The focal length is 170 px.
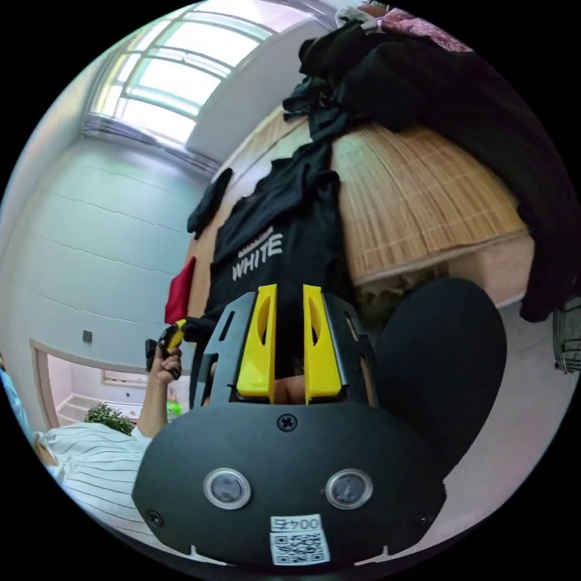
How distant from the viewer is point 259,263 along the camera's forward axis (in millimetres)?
431

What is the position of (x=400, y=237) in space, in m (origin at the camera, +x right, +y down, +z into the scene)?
(0.162, -0.084, 0.206)

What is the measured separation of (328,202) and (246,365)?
0.330 meters

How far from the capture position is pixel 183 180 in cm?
195.0

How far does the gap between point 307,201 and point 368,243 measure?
18.3 cm

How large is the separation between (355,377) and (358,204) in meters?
0.306

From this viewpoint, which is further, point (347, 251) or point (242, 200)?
point (242, 200)

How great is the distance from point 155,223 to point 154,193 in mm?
512

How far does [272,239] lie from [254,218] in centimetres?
14.5

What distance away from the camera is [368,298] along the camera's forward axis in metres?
0.254

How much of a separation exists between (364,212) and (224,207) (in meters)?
0.913

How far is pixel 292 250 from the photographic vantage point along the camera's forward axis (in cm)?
32.7

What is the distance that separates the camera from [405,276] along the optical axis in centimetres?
20.2

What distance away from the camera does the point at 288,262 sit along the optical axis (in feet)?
1.077

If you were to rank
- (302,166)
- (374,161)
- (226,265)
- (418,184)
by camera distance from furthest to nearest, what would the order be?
1. (226,265)
2. (302,166)
3. (374,161)
4. (418,184)

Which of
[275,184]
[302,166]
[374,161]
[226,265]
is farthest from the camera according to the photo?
[226,265]

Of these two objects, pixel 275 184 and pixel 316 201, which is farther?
pixel 275 184

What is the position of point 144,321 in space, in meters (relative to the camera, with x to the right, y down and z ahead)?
(-1.632, 0.294, 1.448)

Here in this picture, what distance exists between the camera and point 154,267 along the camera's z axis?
1.618 metres

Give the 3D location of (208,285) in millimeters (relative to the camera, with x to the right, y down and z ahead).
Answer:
(-390, -48, 748)

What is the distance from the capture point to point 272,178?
0.504 m

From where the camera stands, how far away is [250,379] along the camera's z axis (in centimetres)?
6.4

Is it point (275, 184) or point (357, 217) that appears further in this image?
point (275, 184)
